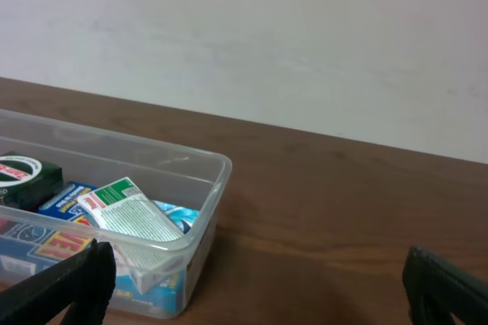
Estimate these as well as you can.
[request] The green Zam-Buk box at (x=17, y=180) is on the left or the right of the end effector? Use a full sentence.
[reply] With respect to the fingers, the green Zam-Buk box at (x=17, y=180) is located on the left.
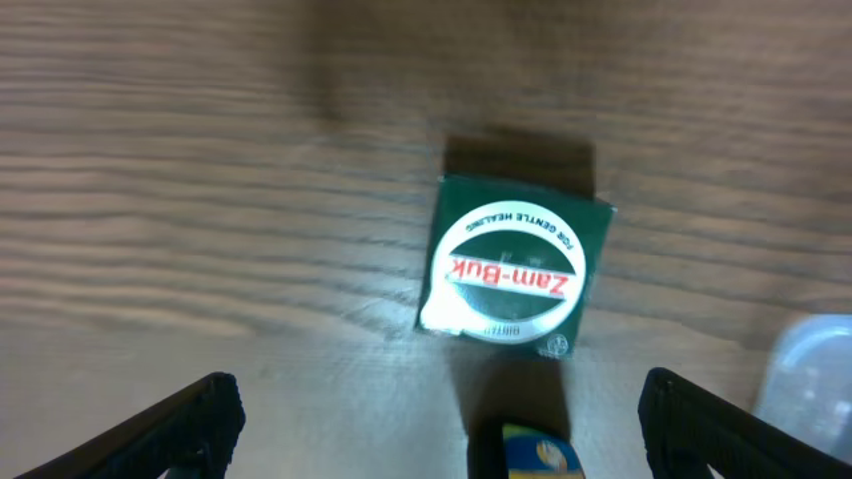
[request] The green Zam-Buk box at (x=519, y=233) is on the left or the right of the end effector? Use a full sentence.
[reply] With respect to the fingers, the green Zam-Buk box at (x=519, y=233) is located on the right.
